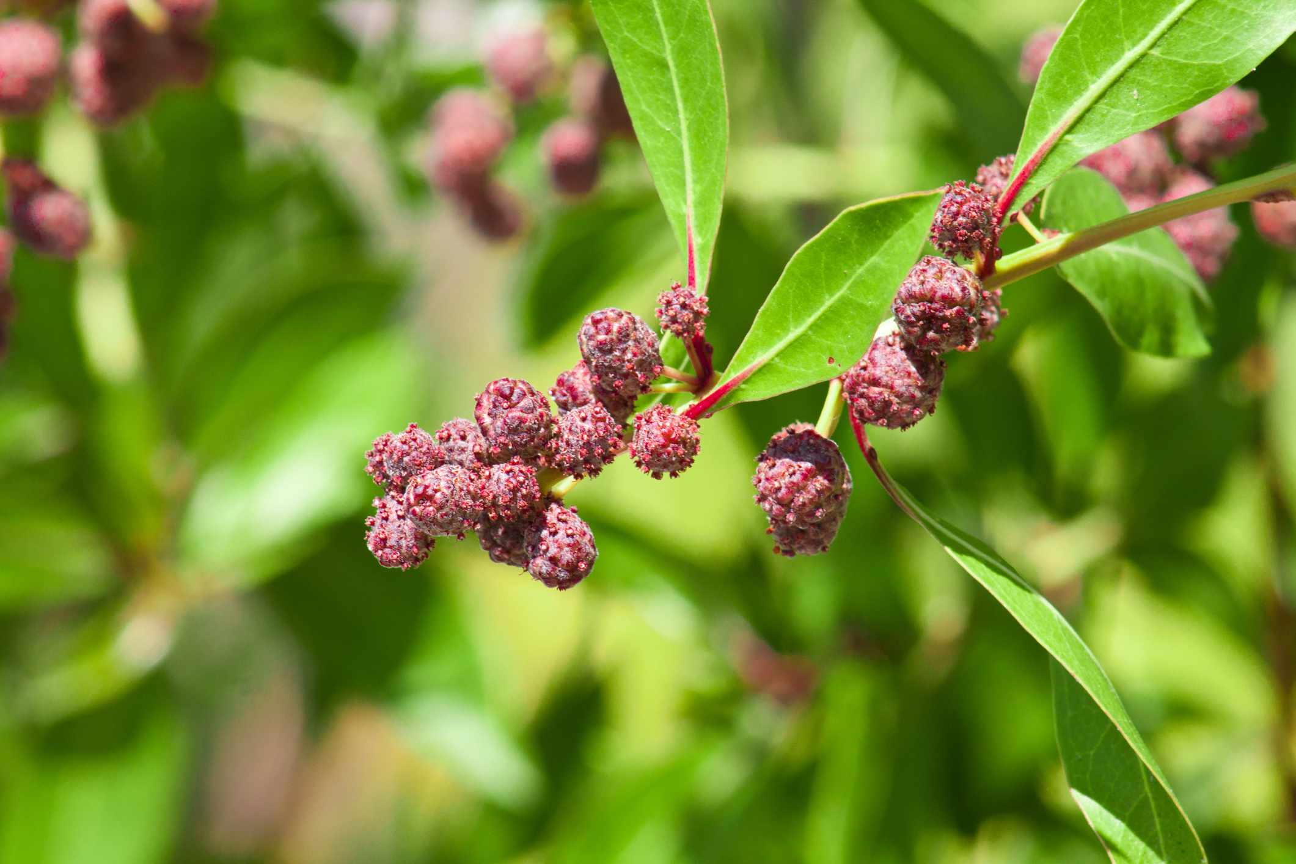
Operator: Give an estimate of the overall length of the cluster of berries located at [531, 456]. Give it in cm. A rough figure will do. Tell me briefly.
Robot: Lengthwise, the cluster of berries located at [531, 456] comes in at around 5 cm.
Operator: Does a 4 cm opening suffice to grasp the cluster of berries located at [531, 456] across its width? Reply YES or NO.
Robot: YES
